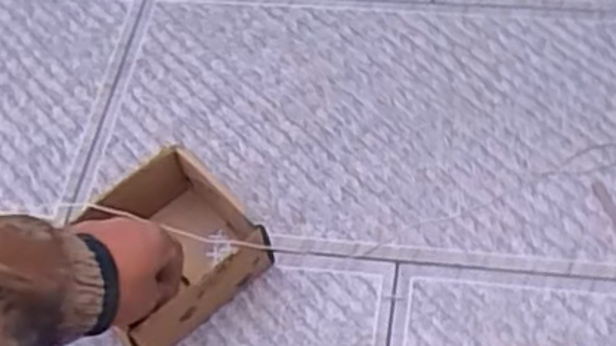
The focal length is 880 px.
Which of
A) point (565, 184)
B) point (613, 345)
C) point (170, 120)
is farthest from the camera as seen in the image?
point (170, 120)

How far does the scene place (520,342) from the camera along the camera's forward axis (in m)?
0.683

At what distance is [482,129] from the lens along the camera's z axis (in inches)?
31.22

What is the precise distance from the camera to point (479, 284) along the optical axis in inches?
28.02

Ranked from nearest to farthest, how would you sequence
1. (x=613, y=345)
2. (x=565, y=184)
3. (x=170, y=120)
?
(x=613, y=345)
(x=565, y=184)
(x=170, y=120)

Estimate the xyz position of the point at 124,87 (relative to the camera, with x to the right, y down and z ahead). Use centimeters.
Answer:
(-17.5, -8.1, 84.9)

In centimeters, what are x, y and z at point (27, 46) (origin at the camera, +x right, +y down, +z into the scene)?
(-28.1, -12.7, 89.4)

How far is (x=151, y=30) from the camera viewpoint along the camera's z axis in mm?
886

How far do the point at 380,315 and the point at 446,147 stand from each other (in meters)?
0.174

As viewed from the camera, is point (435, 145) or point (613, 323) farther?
point (435, 145)

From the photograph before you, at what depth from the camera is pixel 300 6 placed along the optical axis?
35.02 inches

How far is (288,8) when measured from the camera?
2.919ft

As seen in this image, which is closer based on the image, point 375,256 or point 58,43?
point 375,256

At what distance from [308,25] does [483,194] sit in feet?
0.818

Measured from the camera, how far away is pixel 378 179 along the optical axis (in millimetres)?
776

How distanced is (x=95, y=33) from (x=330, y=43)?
23.8 cm

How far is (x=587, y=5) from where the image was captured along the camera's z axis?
858 millimetres

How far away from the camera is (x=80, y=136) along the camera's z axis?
0.826m

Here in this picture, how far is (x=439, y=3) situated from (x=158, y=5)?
0.930 feet

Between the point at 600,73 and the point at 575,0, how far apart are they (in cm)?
9.2

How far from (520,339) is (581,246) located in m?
0.099

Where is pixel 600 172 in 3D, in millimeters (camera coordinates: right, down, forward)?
(253, -1, 756)

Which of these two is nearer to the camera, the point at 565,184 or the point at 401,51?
the point at 565,184
